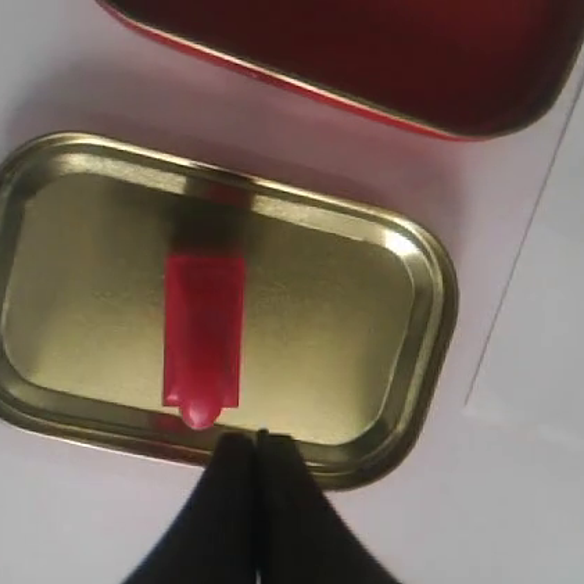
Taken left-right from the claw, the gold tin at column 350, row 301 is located 3.0 centimetres to the right.
